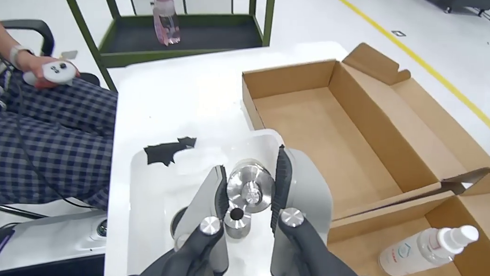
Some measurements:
The real-world width of the small white bottle located at (430,249) is close to 3.9 cm.
The camera is separated from the small white bottle located at (430,249) by 21.7 cm.
